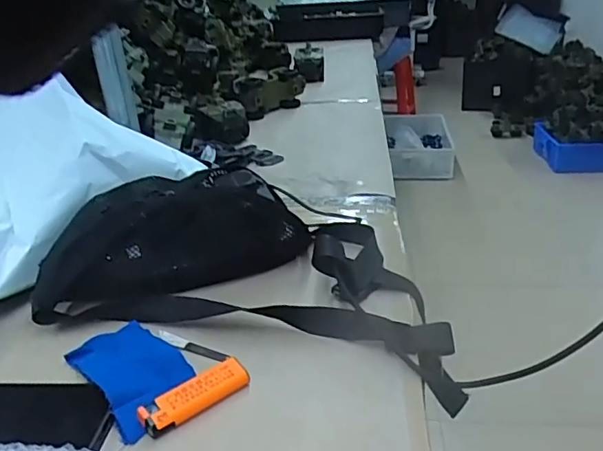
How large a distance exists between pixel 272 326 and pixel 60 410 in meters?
0.176

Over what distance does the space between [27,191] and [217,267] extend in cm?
21.6

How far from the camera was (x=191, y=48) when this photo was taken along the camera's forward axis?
107.2 cm

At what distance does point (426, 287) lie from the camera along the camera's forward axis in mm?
1907

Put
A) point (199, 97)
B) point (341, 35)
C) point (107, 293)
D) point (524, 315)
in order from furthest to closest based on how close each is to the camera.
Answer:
point (341, 35) > point (524, 315) > point (199, 97) > point (107, 293)

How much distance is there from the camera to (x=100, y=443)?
1.200ft

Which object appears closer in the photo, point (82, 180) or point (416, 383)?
point (416, 383)

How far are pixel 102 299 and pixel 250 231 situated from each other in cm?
15.3

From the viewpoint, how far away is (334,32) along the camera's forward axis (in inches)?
98.68

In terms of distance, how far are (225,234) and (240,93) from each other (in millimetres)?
726

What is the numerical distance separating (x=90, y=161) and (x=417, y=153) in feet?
7.707

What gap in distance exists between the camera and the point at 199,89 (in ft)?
3.678

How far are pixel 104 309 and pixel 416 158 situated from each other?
2435 mm

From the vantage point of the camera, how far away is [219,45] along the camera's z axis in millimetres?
1441

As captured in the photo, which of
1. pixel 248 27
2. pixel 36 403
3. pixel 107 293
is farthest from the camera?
pixel 248 27

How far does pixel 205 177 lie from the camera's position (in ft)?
1.936

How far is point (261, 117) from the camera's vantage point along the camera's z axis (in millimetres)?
1223

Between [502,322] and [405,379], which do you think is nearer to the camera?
[405,379]

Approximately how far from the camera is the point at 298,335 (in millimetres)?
469

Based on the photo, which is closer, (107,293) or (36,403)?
(36,403)

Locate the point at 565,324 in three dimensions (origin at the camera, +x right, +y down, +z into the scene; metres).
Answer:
(0.924, 0.348, 1.928)

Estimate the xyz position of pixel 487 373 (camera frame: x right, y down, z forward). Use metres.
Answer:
(0.669, 0.535, 1.987)

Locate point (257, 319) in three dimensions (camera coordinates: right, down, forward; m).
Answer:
(-0.038, 0.082, 0.481)
